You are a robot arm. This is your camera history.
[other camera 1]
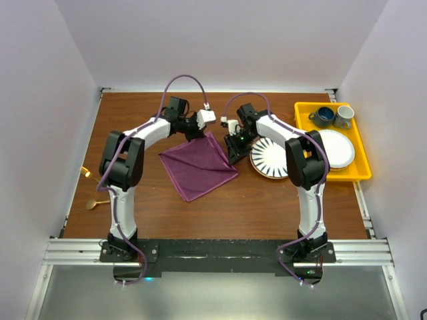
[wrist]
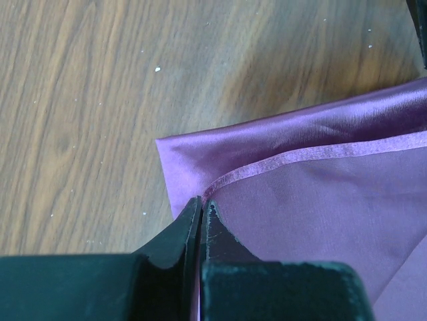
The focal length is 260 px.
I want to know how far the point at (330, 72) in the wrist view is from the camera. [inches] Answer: The point at (330, 72) in the wrist view sits about 7.3in away.
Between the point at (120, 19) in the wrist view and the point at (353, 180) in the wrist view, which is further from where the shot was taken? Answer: The point at (120, 19) in the wrist view is further.
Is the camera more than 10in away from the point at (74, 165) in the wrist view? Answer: No
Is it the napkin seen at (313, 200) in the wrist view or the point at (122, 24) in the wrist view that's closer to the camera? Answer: the napkin seen at (313, 200) in the wrist view
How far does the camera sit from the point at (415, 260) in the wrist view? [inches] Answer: It's about 6.7in away.
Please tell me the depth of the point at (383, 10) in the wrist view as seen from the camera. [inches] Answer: Maybe 7.2in.
